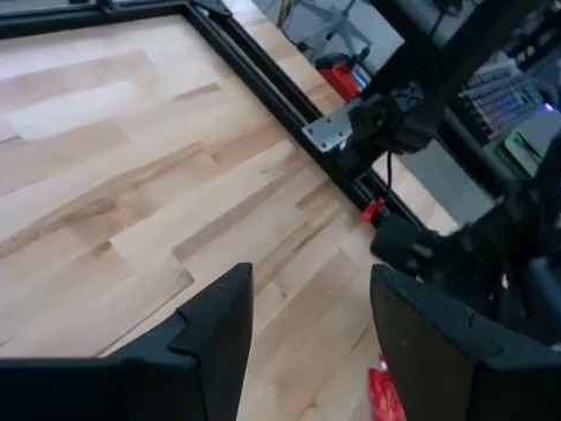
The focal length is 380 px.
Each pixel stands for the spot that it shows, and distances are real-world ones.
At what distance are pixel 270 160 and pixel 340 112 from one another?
0.591 ft

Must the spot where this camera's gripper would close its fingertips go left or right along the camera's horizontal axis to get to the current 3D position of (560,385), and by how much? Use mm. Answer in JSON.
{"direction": "right", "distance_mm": 24}

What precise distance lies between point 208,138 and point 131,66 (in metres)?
0.143

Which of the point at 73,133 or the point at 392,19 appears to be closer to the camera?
the point at 73,133

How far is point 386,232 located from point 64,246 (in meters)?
0.334

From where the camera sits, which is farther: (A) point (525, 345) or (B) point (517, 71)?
(B) point (517, 71)

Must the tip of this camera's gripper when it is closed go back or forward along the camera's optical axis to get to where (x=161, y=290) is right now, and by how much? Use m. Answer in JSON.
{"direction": "forward", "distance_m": 0.271}

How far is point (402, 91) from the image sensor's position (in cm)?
49.5

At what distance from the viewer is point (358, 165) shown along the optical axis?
56.9cm

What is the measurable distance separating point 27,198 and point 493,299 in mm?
468

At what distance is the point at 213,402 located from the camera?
6.5cm

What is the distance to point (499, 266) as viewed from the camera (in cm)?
36.3

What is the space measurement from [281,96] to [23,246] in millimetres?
416

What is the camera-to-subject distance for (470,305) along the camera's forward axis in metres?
0.373

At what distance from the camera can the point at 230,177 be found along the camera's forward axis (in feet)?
1.628

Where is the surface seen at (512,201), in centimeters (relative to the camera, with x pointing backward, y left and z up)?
(-34.8, -21.5, 0.8)

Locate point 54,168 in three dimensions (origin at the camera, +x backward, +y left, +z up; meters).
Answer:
(-0.390, 0.235, 0.043)

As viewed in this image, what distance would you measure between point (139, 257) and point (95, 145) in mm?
143

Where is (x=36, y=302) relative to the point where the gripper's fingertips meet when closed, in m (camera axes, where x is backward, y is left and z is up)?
(-0.214, 0.221, -0.060)

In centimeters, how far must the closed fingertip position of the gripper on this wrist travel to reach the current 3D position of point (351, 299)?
40.1

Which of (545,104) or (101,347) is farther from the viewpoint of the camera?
(545,104)

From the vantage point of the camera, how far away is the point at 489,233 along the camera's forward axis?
0.364m

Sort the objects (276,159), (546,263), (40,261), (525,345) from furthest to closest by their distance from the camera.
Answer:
(276,159) > (40,261) > (546,263) > (525,345)

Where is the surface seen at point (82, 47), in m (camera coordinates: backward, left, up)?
(-0.483, 0.255, 0.210)

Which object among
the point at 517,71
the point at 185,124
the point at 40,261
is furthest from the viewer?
the point at 517,71

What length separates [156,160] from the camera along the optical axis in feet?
1.489

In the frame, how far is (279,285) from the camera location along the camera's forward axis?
45.0 centimetres
